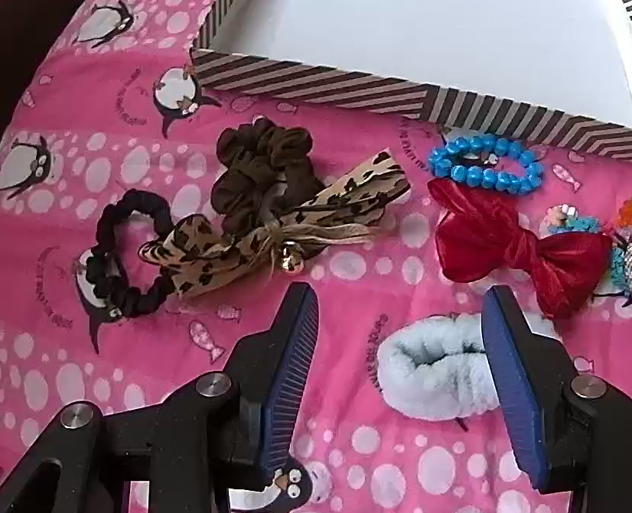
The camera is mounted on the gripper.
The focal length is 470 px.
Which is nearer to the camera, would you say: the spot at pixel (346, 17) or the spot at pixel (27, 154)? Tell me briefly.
The spot at pixel (27, 154), by the look of it.
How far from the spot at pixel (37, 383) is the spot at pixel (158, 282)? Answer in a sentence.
That's roughly 0.098 meters.
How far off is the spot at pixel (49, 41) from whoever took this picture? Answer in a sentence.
The depth is 0.462 meters.
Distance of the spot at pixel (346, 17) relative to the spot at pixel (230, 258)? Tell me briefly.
0.205 meters
